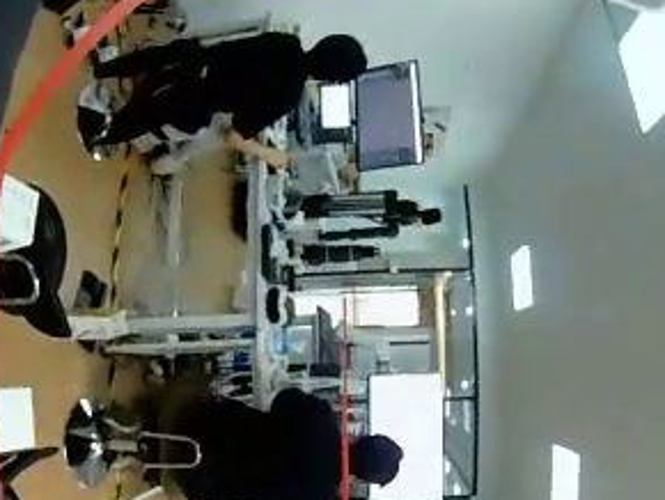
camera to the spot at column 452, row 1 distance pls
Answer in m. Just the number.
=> 2.88
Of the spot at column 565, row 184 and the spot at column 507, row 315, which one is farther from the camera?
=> spot at column 507, row 315
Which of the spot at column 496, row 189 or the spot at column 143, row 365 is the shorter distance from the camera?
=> spot at column 143, row 365
